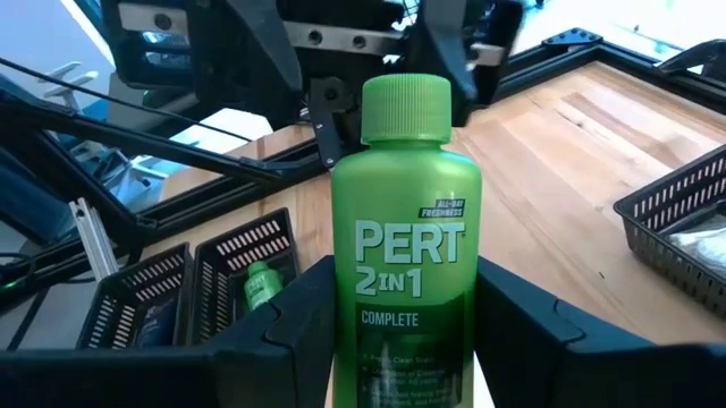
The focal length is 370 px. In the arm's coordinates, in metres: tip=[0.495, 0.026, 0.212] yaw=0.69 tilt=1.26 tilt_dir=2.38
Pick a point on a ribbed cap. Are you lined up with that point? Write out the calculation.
Ribbed cap: pixel (405, 108)
Going straight down, the gripper lands at: (405, 266)
Gap right in the image ~ 0.014 m
Gap up in the image ~ 0.006 m
Image right, in the arm's axes = (cos(yaw), sin(yaw)) = (cos(0.69), sin(0.69)) = (0.771, 0.637)
Image up, in the arm's axes = (-sin(yaw), cos(yaw)) = (-0.637, 0.771)
Move = gap right * image right + gap up * image up = 0.014 * (0.771, 0.637) + 0.006 * (-0.637, 0.771) = (0.007, 0.014) m
Goal = tip + move = (0.495, 0.026) + (0.007, 0.014) = (0.502, 0.040) m
Distance to move = sqrt(0.007**2 + 0.014**2) = 0.016 m
Lined up (within 0.02 m)? 0.016 < 0.02, so yes
